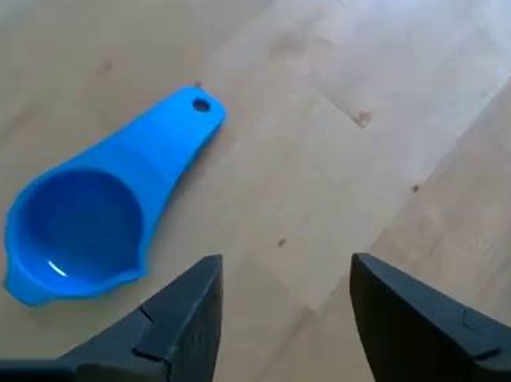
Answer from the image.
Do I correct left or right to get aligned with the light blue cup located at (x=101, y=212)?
Left, that's it.
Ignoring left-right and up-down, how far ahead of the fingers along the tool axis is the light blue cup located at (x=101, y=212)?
Approx. 10.6 centimetres.
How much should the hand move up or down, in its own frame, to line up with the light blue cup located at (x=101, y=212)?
You'd move 2.3 centimetres down.
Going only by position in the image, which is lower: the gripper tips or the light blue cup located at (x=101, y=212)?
In the image, the gripper tips appear lower than the light blue cup located at (x=101, y=212).
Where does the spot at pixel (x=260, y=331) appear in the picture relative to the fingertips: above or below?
In the picture, the spot at pixel (x=260, y=331) is below the fingertips.
